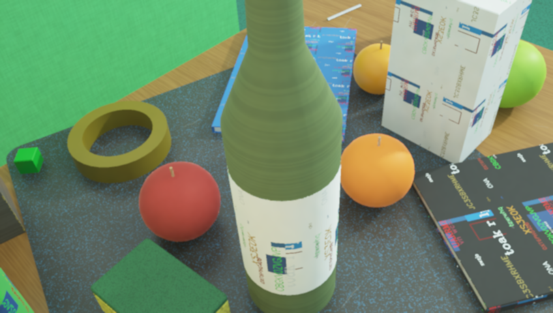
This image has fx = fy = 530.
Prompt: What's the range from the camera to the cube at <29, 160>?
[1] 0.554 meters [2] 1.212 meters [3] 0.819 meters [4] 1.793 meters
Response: 1

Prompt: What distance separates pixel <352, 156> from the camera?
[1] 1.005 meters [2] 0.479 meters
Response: 2

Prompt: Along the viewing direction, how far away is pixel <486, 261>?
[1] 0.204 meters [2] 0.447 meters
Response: 2

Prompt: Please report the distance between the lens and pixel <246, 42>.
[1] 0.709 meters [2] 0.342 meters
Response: 1

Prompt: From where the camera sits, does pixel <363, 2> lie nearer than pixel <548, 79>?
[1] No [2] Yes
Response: 1

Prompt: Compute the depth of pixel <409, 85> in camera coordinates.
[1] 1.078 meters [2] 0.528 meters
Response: 2

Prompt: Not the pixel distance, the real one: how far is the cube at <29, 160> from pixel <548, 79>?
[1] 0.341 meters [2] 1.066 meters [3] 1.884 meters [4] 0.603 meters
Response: 4

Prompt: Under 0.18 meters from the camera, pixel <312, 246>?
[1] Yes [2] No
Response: 2

